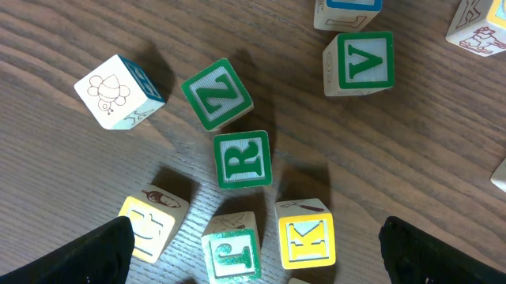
the green block located at x=241, y=148 width, estimated:
3 centimetres
measured depth of the small cube located at x=116, y=91:
14 centimetres
